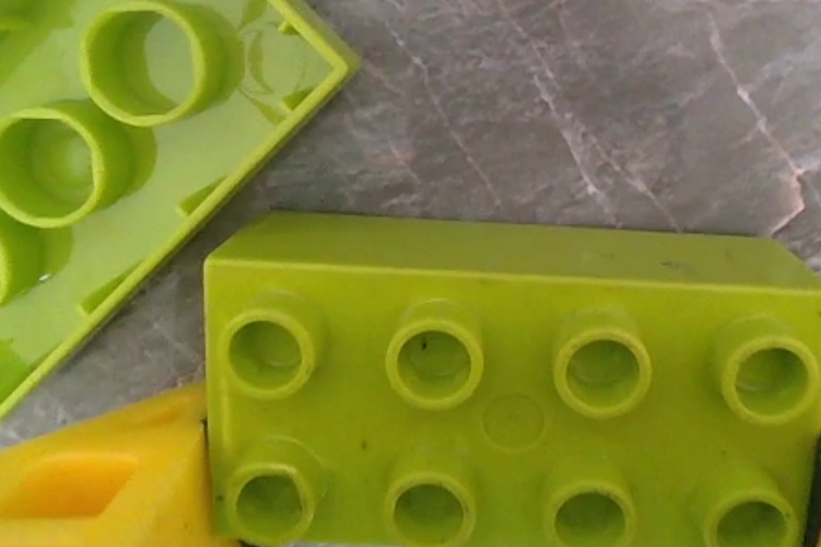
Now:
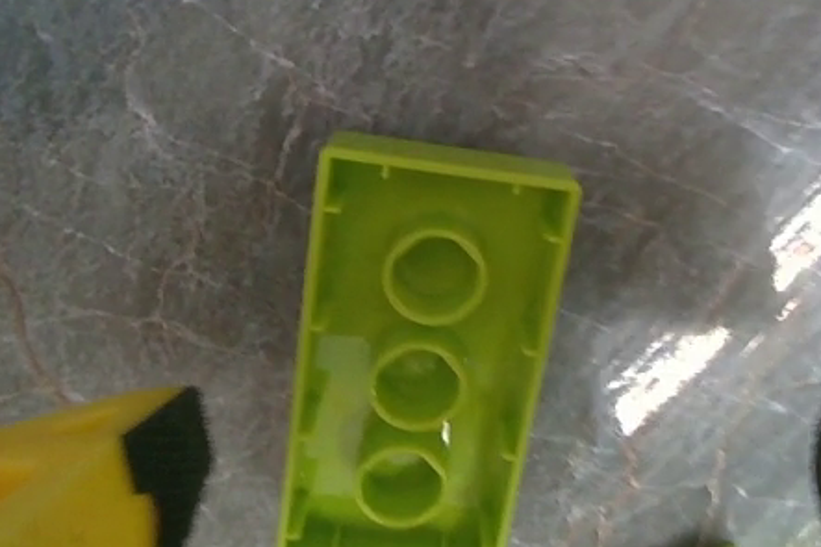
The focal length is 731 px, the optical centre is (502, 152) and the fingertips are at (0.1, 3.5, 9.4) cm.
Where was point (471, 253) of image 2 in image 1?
[197, 67]
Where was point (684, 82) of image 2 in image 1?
[531, 49]
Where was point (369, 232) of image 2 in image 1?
out of view
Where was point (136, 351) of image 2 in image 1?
out of view
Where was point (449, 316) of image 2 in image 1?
[129, 116]
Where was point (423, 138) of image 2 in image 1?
out of view
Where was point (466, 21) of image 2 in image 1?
out of view
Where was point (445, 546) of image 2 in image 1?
out of view
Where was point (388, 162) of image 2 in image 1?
out of view
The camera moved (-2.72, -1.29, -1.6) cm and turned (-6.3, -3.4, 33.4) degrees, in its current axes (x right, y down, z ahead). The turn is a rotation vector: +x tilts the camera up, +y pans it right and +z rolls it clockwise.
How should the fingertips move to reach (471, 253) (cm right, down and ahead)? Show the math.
Same point in image 1: (197, 67)
Lens distortion: small
With the camera's turn undone = (197, 67) rotated by (6.3, 3.4, -33.4) degrees = (224, 160)
Parallax in x = 224 − 471 = -247 px
Pixels from centre = 224 − 502 = -278 px
Depth = (focal length × move right − pixels from centre × move ahead) ÷ parallax = (731 × (-2.72) − (-278) × (-1.6)) ÷ (-247) = (-1988.32 − 444.8) ÷ (-247) = -2433.12 ÷ (-247) = 9.9 cm
Right of the camera = (x − centre x) × depth ÷ focal length = (471 − 502) × 9.9 ÷ 731 = -0.4 cm
Down from the camera = (y − centre y) × depth ÷ focal length = (253 − 152) × 9.9 ÷ 731 = 1.4 cm
Offset = (right, down, depth) − fingertips = (-0.4, 1.4, 9.9) − (0.1, 3.5, 9.4) = (-0.5, -2.1, 0.5) cm
Between the fingers? maybe
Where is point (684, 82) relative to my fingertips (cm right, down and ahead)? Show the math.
Same point in image 1: (531, 49)
Lens distortion: small
With the camera's turn undone = (531, 49) rotated by (6.3, 3.4, -33.4) degrees = (487, -42)
Parallax in x = 487 − 684 = -197 px
Pixels from centre = 487 − 502 = -15 px
Depth = (focal length × move right − pixels from centre × move ahead) ÷ parallax = (731 × (-2.72) − (-15) × (-1.6)) ÷ (-197) = (-1988.32 − 24) ÷ (-197) = -2012.32 ÷ (-197) = 10.2 cm
Right of the camera = (x − centre x) × depth ÷ focal length = (684 − 502) × 10.2 ÷ 731 = 2.5 cm
Down from the camera = (y − centre y) × depth ÷ focal length = (82 − 152) × 10.2 ÷ 731 = -1.0 cm
Offset = (right, down, depth) − fingertips = (2.5, -1.0, 10.2) − (0.1, 3.5, 9.4) = (2.4, -4.5, 0.8) cm
Between the fingers? no
